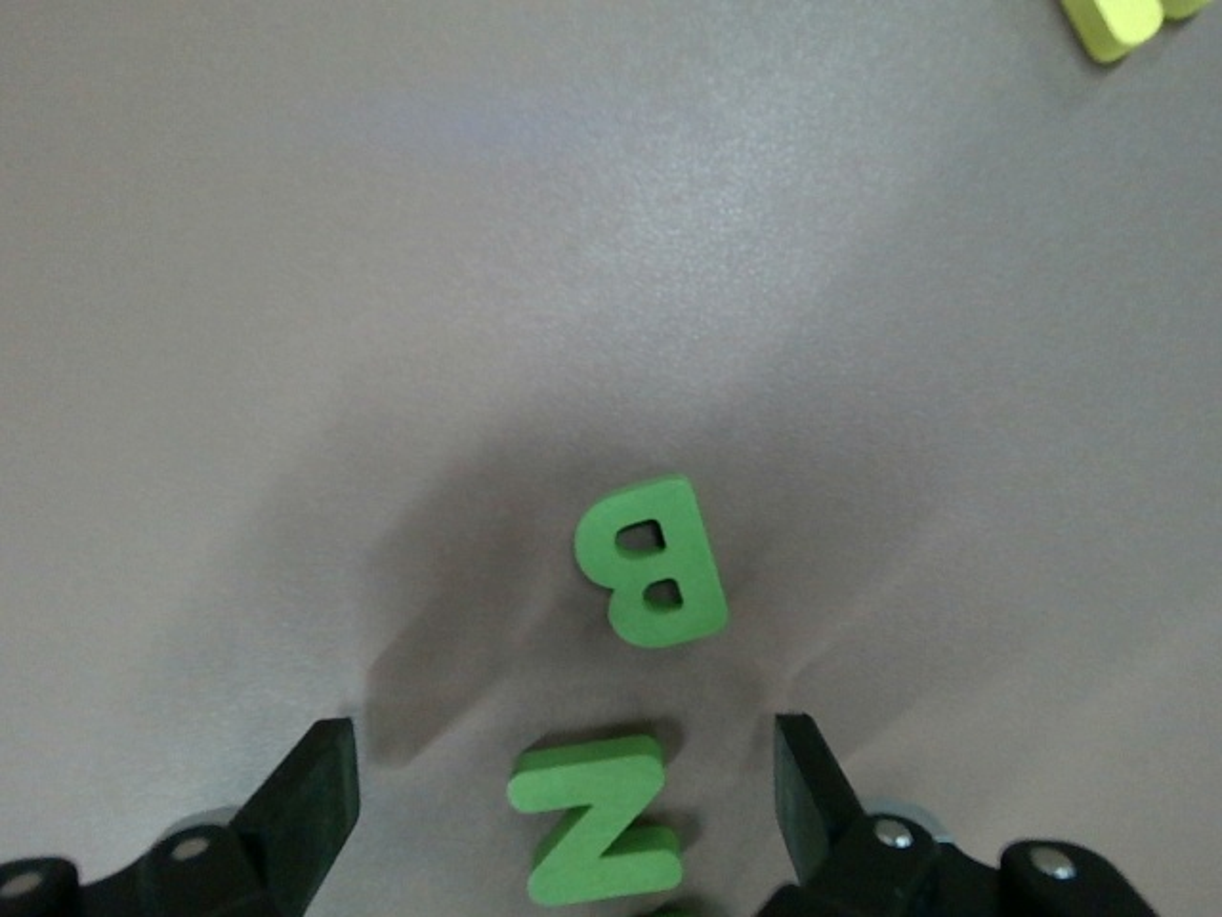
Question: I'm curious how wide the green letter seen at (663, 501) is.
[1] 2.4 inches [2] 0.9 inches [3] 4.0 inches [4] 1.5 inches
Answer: [2] 0.9 inches

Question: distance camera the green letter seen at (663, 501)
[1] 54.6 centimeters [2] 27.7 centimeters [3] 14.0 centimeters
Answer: [3] 14.0 centimeters

